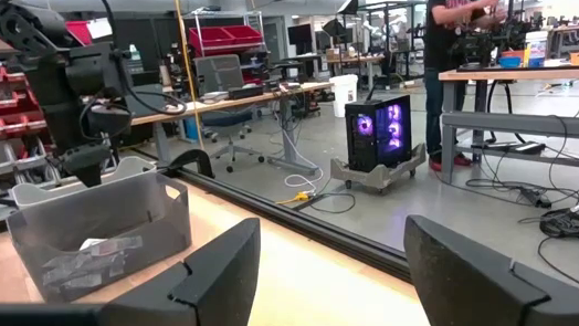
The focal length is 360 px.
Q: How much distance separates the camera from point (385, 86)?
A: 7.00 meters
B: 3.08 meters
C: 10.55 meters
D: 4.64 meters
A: D: 4.64 meters
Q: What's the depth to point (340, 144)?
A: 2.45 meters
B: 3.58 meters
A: B: 3.58 meters
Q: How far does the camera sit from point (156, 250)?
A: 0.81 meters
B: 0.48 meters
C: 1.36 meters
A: B: 0.48 meters
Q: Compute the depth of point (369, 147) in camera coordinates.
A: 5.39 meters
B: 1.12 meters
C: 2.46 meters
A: C: 2.46 meters
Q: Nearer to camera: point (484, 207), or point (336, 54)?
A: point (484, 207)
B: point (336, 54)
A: A: point (484, 207)
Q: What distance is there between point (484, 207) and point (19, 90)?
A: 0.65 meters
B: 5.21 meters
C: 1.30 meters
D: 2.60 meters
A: D: 2.60 meters
